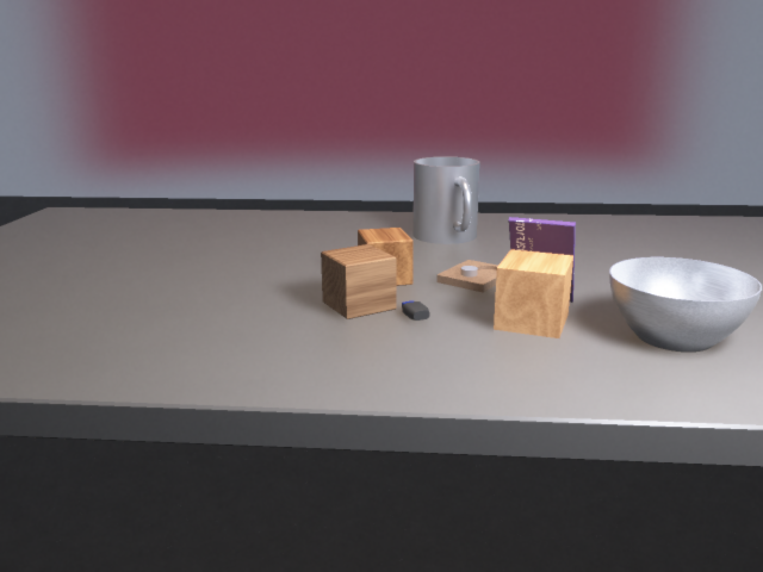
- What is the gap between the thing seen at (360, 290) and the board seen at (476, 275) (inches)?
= 2.9
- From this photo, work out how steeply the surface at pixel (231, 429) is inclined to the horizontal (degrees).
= 90
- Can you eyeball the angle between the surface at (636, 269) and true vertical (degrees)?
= 12
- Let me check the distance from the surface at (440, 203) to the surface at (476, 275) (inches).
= 6.1
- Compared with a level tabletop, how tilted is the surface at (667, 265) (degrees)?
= 82
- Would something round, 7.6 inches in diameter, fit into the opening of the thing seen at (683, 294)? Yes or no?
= No.
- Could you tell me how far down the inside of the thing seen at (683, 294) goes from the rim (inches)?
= 1.9
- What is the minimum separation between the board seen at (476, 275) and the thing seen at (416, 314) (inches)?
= 3.0
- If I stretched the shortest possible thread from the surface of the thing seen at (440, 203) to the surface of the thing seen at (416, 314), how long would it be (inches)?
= 7.8
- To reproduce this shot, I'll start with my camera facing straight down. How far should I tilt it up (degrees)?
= 71
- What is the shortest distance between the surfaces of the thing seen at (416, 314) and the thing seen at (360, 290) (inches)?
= 0.2
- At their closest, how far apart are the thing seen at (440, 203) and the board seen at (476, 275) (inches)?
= 2.6
